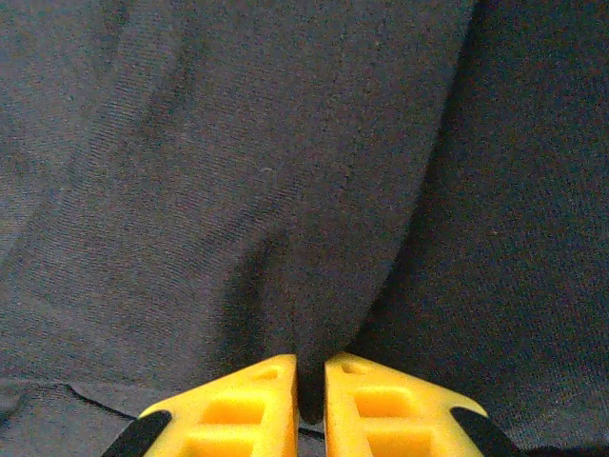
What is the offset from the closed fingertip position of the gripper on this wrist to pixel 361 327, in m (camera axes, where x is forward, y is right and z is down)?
(0.007, 0.014, -0.009)

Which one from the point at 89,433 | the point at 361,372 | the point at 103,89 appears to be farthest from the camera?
the point at 89,433

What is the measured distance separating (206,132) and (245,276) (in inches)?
1.57

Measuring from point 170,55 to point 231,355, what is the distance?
83 millimetres

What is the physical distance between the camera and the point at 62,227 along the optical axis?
0.107 meters

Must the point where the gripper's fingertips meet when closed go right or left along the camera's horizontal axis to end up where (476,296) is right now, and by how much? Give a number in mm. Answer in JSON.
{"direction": "right", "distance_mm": 41}

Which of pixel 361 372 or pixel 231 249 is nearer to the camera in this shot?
pixel 361 372

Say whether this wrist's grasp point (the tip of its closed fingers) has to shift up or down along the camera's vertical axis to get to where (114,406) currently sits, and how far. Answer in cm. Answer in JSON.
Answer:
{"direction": "down", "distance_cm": 2.2}

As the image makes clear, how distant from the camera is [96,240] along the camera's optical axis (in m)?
0.105

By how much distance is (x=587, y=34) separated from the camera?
69 millimetres

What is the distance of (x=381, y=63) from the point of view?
0.084m

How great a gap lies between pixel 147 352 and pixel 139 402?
21mm

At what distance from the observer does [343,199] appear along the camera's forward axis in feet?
0.297

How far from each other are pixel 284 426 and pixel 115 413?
0.296 ft

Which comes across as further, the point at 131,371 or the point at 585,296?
the point at 131,371

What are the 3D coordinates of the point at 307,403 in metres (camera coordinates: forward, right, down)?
(0.090, 0.000, 0.043)

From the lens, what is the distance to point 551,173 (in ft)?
0.259

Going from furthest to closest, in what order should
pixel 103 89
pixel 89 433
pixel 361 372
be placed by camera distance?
1. pixel 89 433
2. pixel 103 89
3. pixel 361 372

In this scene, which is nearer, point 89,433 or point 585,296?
point 585,296

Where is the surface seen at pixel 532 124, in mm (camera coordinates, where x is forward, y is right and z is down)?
(78, 48, -22)

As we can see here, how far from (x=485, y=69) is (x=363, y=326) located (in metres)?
0.068

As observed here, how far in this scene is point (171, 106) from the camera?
0.098 metres

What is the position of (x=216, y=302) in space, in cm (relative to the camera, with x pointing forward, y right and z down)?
(10.3, -2.5, 2.0)

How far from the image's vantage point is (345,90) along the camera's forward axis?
8.7cm

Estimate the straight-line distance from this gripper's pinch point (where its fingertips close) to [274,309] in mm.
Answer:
19

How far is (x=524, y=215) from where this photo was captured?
0.274 feet

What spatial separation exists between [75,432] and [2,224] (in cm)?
7.4
